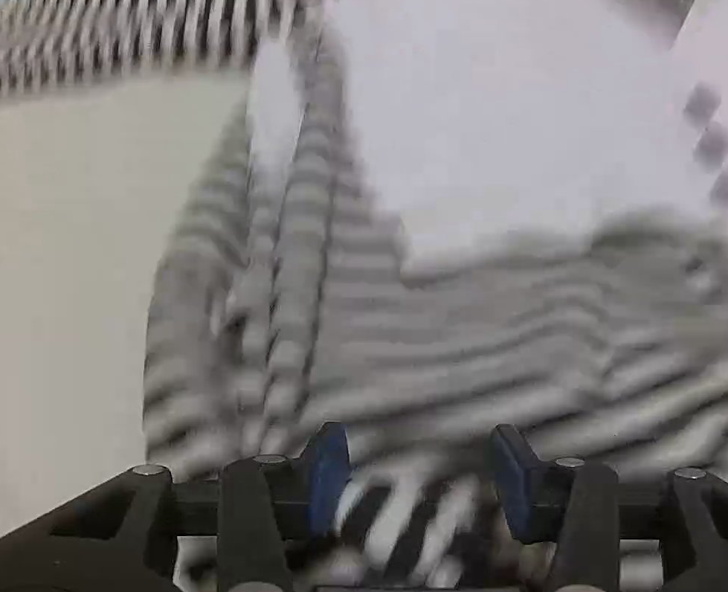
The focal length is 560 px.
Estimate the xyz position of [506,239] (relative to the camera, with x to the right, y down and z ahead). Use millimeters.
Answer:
(58, -24, 221)

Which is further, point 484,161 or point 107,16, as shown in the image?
point 107,16

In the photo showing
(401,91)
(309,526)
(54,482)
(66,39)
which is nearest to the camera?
(309,526)

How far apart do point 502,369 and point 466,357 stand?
14mm

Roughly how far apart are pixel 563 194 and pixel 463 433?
12.2 cm

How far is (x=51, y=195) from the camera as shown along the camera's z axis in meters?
0.256

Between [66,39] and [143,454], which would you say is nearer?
[143,454]

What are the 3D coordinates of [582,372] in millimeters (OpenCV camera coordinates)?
(79, 28, 188)

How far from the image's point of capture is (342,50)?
0.960 ft

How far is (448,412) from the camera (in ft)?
0.596

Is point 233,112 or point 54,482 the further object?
point 233,112

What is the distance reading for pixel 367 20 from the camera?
31.7 centimetres

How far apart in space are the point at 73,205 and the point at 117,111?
0.071m

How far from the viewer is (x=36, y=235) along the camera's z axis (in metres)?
0.243

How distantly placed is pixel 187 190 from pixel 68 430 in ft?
0.403

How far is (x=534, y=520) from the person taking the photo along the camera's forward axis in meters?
0.090

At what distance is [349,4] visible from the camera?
1.081ft

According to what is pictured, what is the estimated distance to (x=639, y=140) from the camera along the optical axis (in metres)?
0.260

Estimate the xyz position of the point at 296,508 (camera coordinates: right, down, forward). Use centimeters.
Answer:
(-1.3, 3.7, 9.2)

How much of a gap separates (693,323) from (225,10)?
33.9 cm

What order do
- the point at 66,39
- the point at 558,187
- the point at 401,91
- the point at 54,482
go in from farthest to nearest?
the point at 66,39 > the point at 401,91 > the point at 558,187 > the point at 54,482

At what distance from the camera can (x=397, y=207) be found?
23.3cm

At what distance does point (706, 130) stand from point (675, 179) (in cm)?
6.5
